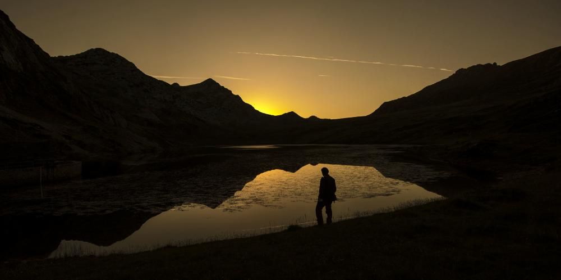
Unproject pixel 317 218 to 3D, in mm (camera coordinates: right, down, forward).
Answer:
(2339, 4941, 21703)

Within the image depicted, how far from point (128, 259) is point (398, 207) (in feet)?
69.3

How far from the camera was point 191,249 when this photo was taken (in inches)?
708

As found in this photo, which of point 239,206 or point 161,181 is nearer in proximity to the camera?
point 239,206

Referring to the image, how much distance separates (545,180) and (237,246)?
90.9 ft

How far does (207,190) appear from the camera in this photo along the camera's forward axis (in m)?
43.2

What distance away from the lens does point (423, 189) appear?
40.1m

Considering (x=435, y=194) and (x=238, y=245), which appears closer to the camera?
(x=238, y=245)

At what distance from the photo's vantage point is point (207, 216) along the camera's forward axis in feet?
96.8

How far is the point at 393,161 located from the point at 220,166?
37.6 metres

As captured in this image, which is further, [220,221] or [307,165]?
[307,165]

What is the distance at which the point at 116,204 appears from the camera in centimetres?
3519

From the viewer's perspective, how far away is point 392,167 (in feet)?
209

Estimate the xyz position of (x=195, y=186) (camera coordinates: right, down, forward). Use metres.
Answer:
(-11.32, 6.24, 46.12)

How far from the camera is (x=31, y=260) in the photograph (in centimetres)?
1953

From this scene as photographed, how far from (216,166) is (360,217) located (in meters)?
55.9

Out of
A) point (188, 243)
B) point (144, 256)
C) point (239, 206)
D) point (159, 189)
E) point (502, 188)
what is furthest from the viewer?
point (159, 189)

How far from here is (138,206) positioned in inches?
1355

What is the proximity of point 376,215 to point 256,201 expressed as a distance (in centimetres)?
1571

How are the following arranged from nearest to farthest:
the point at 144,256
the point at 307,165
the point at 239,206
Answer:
1. the point at 144,256
2. the point at 239,206
3. the point at 307,165

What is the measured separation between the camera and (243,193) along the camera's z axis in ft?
134

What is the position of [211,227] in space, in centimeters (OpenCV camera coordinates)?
(-518, 657, 2591)

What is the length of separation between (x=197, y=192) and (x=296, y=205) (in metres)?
14.7
